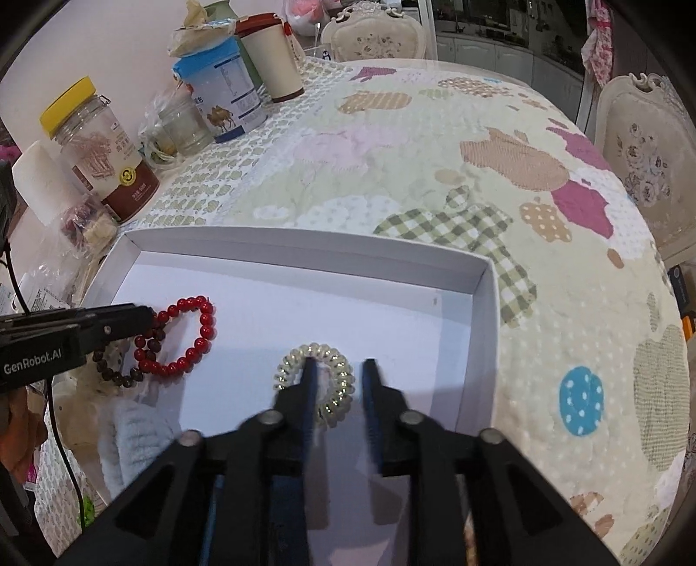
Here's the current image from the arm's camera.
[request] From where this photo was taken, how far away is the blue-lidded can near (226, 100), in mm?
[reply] 289 millimetres.
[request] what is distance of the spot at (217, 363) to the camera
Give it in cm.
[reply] 15.2 centimetres.
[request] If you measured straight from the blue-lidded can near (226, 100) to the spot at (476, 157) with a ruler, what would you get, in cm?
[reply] 34.5 centimetres.
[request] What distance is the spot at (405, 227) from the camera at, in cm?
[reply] 17.7 centimetres.
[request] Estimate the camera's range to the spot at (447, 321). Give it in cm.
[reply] 13.6 centimetres.
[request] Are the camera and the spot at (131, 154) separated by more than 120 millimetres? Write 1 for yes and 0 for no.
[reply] 1
